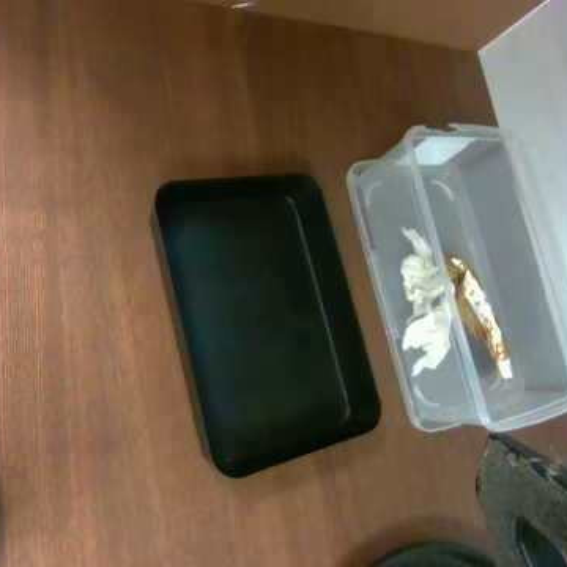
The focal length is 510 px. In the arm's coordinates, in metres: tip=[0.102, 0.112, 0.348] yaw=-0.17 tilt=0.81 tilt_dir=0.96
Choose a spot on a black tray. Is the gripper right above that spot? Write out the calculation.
Black tray: pixel (268, 331)
Going straight down, the gripper lands at: (54, 427)
Offset right in the image ≈ 0.197 m
Offset up in the image ≈ 0.094 m
Image right, in the arm's axes = (cos(yaw), sin(yaw)) = (cos(-0.17), sin(-0.17)) = (0.986, -0.169)
Image up, in the arm's axes = (-sin(yaw), cos(yaw)) = (0.169, 0.986)
Move = offset right * image right + offset up * image up = 0.197 * (0.986, -0.169) + 0.094 * (0.169, 0.986) = (0.210, 0.059) m
Goal = tip + move = (0.102, 0.112) + (0.210, 0.059) = (0.312, 0.171) m
Distance to move = sqrt(0.210^2 + 0.059^2) = 0.218 m
Lined up (within 0.02 m)? 0.218 >= 0.02, so no
